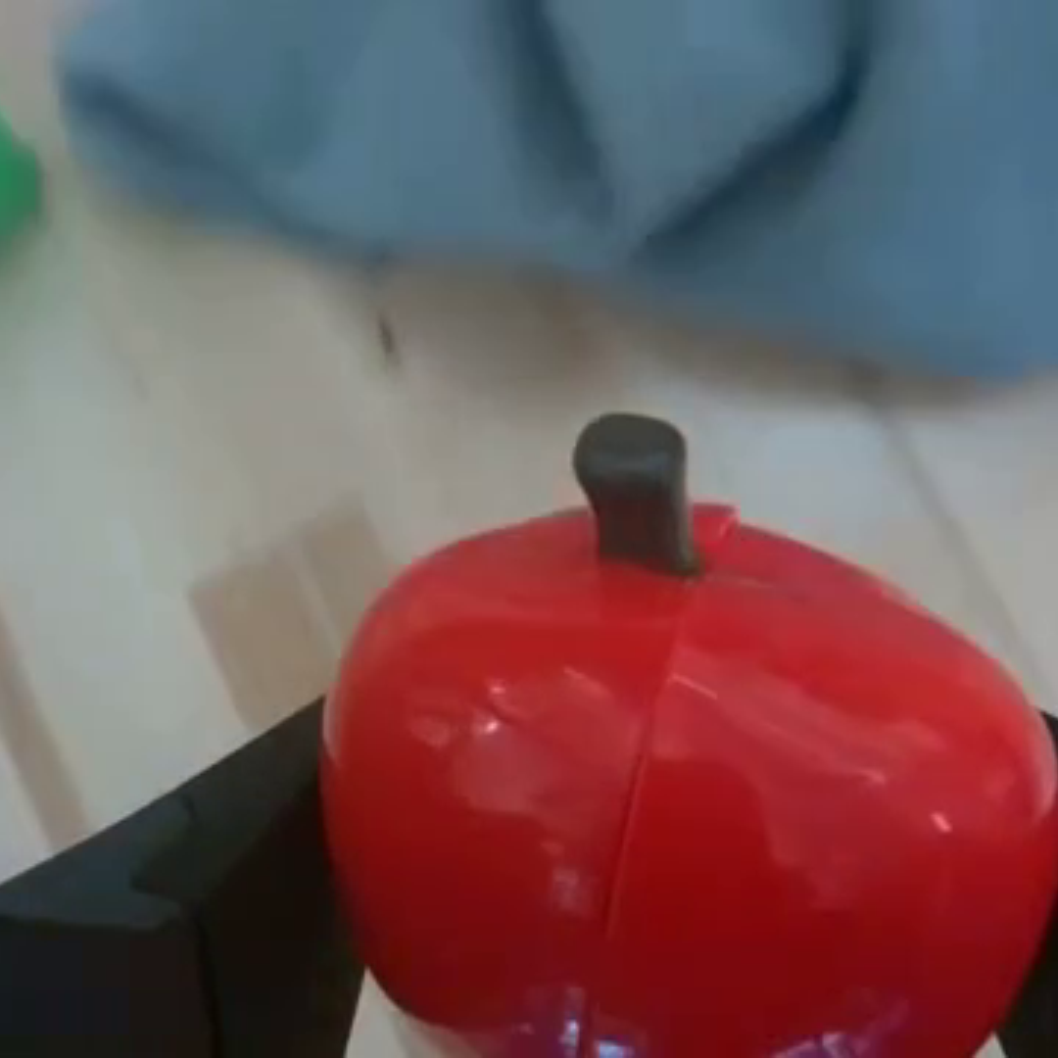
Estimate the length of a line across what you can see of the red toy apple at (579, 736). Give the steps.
Real size ≈ 5.3 cm
Endpoints: (321, 736), (1050, 736)
Size in pixels = 1050 - 321 = 729 px
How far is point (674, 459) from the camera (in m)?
0.07
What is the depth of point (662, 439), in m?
0.07
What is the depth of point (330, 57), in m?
0.15
